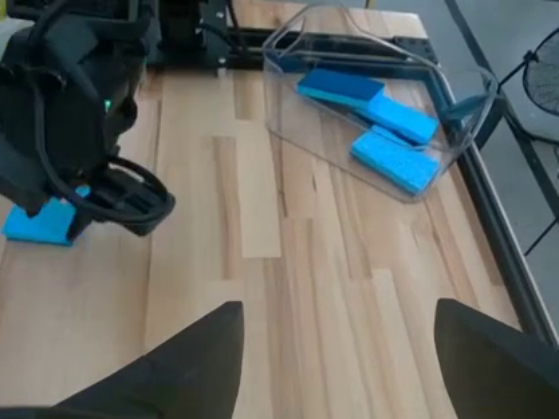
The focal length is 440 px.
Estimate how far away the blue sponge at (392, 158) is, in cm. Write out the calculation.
Physical size ≈ 10.4 cm
Edges: (358, 138), (429, 180)
Size in pixels = sqrt((429 - 358)^2 + (180 - 138)^2) = 82 px
Distance = focal length * physical size / size in pixels = 440 * 10.4 / 82 = 55.8 cm
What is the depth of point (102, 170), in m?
0.360
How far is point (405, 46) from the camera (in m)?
0.679
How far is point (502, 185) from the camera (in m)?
1.775
